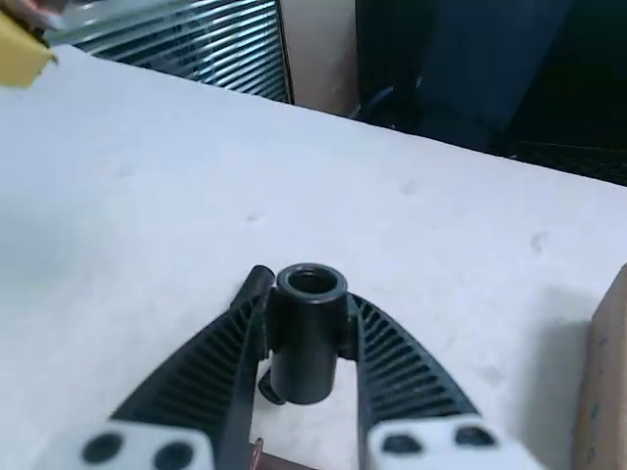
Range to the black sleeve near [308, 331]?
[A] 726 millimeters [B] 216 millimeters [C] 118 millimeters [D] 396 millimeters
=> C
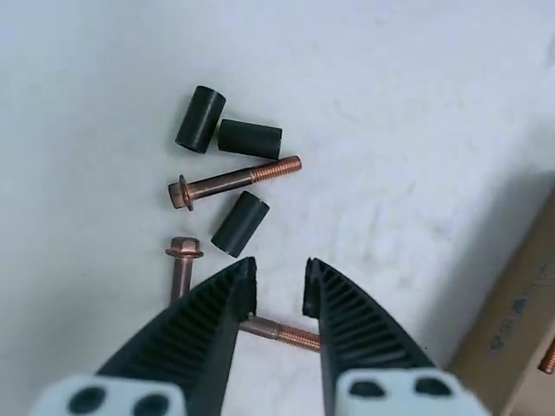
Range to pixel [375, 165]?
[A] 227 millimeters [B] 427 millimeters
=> A
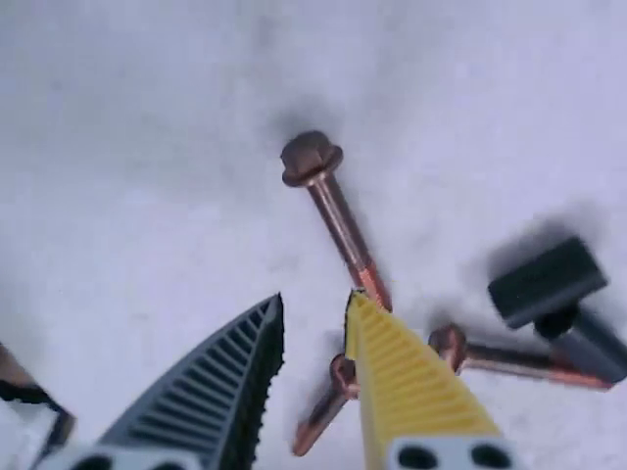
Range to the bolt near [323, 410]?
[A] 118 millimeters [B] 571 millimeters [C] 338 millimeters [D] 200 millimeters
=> D
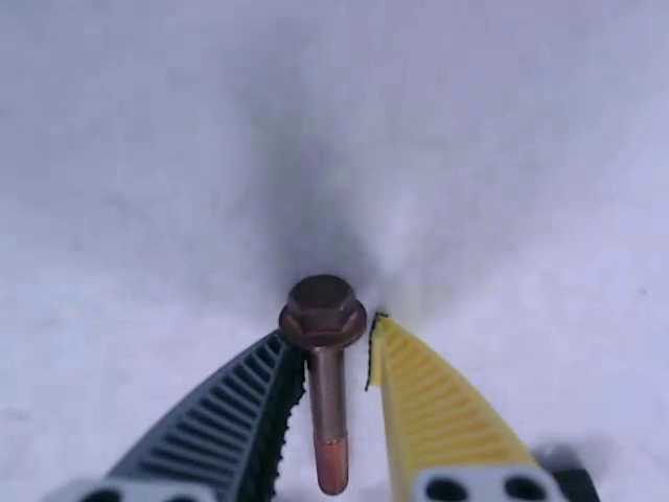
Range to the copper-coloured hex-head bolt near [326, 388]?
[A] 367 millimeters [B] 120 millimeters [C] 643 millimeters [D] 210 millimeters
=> B
